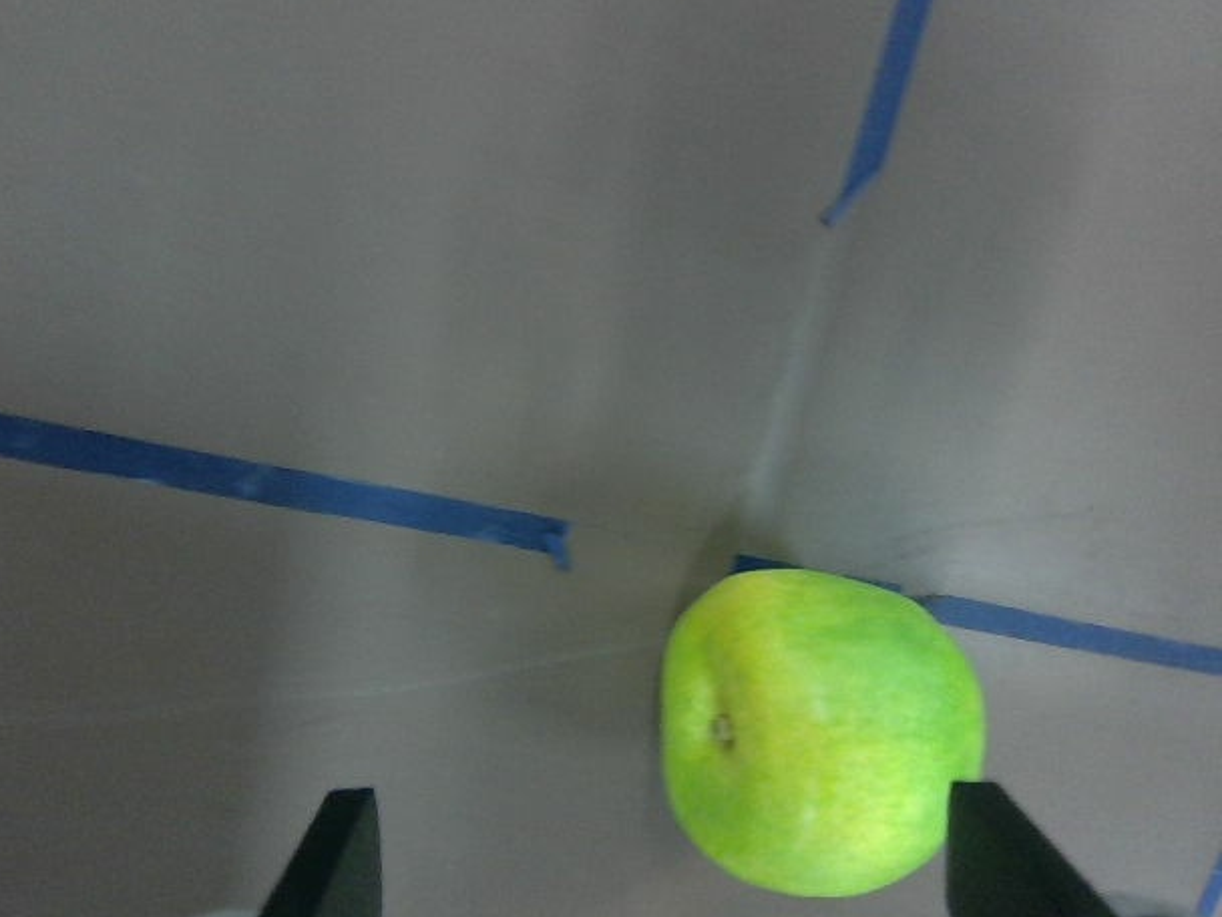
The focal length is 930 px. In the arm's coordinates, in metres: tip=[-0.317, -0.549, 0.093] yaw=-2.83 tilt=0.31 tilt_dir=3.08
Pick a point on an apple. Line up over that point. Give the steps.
Apple: at (823, 708)
Where the gripper would land: (527, 603)
Error right in the image ≈ 0.052 m
Error up in the image ≈ -0.007 m
Image right, in the arm's axes = (cos(yaw), sin(yaw)) = (cos(-2.83), sin(-2.83)) = (-0.952, -0.307)
Image up, in the arm's axes = (-sin(yaw), cos(yaw)) = (0.307, -0.952)
Move = error right × image right + error up × image up = 0.052 × (-0.952, -0.307) + (-0.007) × (0.307, -0.952) = (-0.052, -0.009) m
Target = tip + move = (-0.317, -0.549) + (-0.052, -0.009) = (-0.369, -0.558) m
Distance to move = √((-0.052)² + (-0.009)²) = 0.053 m
Lined up already (within 0.02 m)? 0.053 ≥ 0.02, so no
